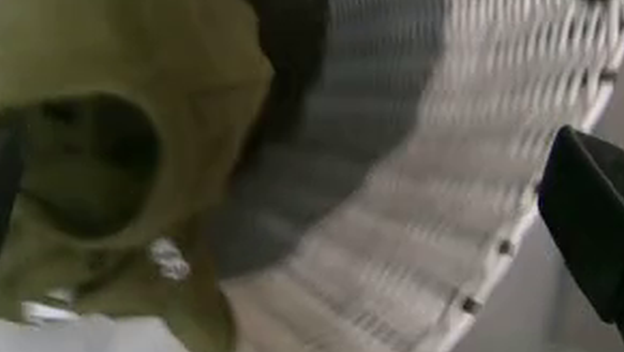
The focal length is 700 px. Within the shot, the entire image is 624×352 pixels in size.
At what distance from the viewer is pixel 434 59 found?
0.499m

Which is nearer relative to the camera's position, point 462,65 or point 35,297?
point 35,297

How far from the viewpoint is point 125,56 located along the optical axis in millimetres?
182

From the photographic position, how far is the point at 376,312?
0.381 m

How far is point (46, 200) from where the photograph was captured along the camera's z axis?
210 mm

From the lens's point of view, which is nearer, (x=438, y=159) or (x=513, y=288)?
(x=438, y=159)

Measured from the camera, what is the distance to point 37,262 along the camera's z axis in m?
0.219

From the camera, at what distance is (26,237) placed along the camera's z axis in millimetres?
214

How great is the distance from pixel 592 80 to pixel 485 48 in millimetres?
93

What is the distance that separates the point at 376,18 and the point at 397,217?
0.650 feet

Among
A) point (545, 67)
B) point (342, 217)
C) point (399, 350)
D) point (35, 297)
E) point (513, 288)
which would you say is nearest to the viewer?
point (35, 297)

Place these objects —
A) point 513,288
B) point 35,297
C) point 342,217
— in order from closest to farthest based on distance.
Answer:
point 35,297
point 342,217
point 513,288

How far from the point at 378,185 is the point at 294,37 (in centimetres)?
22.6

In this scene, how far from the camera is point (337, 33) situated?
60.7 centimetres

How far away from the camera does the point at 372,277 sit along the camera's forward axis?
40.6 centimetres

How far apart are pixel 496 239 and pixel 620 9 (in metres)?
0.137

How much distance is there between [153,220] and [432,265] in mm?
217

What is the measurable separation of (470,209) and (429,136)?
89mm

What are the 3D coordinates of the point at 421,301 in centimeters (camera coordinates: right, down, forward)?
(5.6, 6.5, 37.0)

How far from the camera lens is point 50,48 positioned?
186mm

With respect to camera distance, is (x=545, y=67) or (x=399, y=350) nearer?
(x=399, y=350)

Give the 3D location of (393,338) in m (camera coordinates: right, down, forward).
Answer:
(0.040, 0.082, 0.361)

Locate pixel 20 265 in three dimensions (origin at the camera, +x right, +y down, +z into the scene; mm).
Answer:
(-97, 30, 221)
